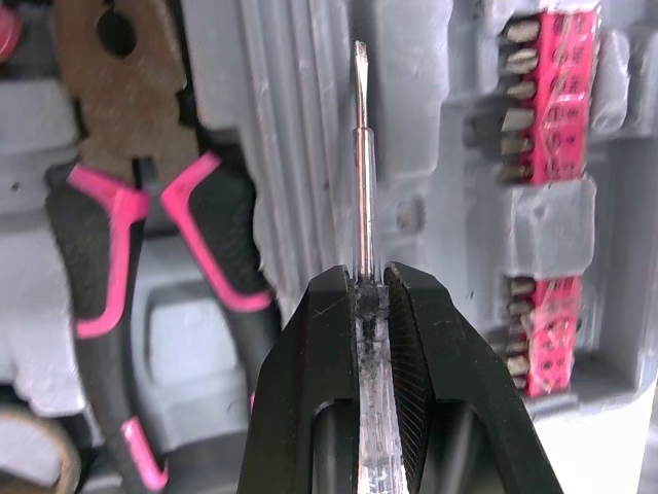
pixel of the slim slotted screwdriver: (x=363, y=165)
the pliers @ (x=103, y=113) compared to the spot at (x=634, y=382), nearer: the pliers @ (x=103, y=113)
